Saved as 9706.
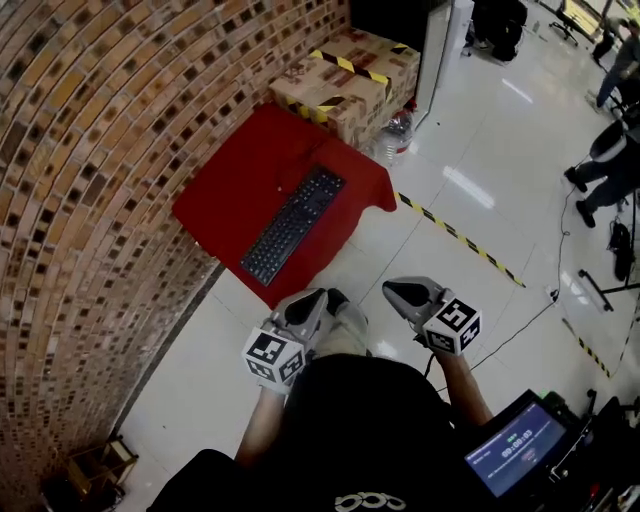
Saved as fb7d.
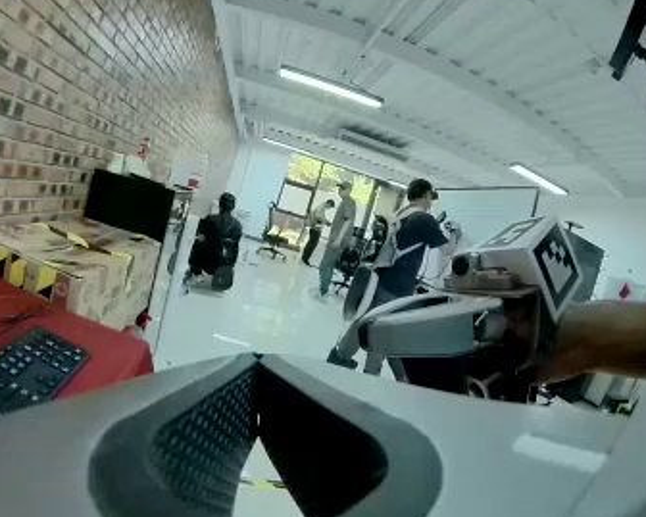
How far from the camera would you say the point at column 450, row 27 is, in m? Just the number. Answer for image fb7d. 2.00
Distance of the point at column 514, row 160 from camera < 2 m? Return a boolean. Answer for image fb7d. False
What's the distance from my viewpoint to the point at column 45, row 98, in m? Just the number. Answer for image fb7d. 0.55
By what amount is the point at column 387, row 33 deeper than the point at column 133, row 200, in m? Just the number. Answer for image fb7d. 1.24
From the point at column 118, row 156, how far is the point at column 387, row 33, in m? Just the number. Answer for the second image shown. 2.61
